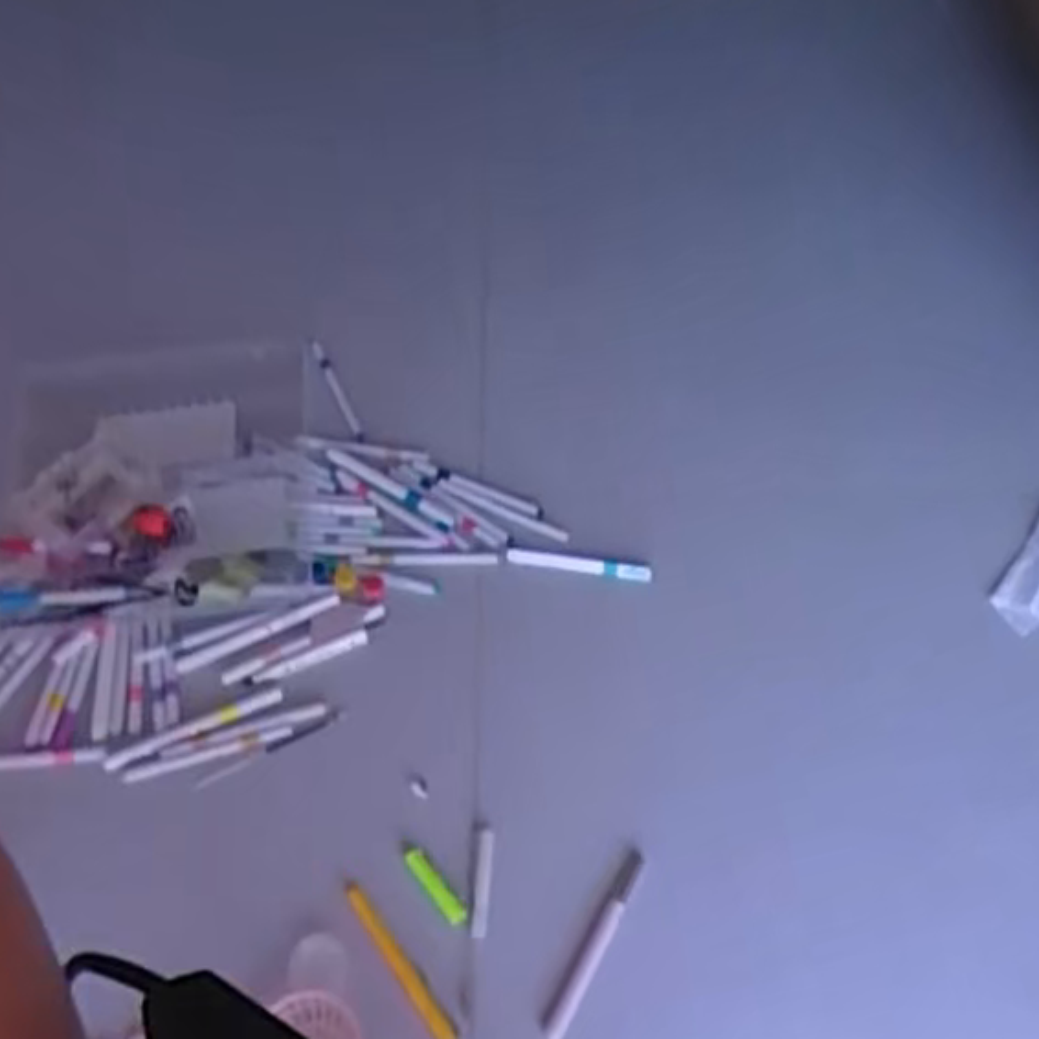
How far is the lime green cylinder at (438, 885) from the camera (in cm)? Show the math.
Opposite edges: (405, 846), (464, 925)
Actual span across the line of sight ≈ 7.2 cm
Apparent span = √((464 − 405)² + (925 − 846)²) = 99 px
Focal length ≈ 1150 px
Depth = focal length × actual span / apparent span = 1150 × 7.2 / 99 = 83.6 cm
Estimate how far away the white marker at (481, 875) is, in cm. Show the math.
Opposite edges: (486, 824), (477, 939)
Actual span across the line of sight ≈ 8.5 cm
Apparent span = √((486 − 477)² + (939 − 824)²) = 115 px
Depth = focal length × actual span / apparent span = 1150 × 8.5 / 115 = 85.0 cm
